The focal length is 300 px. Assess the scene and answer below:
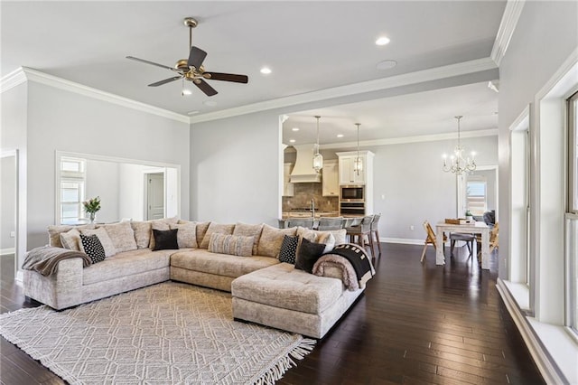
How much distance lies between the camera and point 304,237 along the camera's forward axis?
4.04 m

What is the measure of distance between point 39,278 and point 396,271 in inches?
204

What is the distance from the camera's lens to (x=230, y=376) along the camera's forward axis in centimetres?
216

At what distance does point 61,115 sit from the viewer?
4.98m

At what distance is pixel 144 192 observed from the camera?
28.3ft

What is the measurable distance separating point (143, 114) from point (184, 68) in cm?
378

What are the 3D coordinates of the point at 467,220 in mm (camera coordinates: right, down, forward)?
(3634, 561, 6074)

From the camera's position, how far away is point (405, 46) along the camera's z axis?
377 cm

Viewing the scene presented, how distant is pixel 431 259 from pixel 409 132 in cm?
345

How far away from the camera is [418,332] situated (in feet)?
9.52

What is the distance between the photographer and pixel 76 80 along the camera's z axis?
4969 mm

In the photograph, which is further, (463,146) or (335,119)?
(463,146)

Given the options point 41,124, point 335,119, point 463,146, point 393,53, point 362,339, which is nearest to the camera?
point 362,339

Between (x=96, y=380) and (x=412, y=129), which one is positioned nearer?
(x=96, y=380)

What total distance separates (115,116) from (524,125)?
6.48 meters

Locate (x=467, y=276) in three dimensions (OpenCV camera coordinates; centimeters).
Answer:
(293, 137, 491)

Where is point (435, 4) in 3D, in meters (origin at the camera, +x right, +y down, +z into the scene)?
(1.45, -1.85, 2.95)

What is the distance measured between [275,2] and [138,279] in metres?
3.87

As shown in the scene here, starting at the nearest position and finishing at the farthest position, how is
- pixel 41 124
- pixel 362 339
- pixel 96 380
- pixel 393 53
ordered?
1. pixel 96 380
2. pixel 362 339
3. pixel 393 53
4. pixel 41 124

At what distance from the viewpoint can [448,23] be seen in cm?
328

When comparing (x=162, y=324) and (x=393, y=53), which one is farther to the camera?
(x=393, y=53)

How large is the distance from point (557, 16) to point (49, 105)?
634cm

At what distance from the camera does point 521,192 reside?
11.3 ft
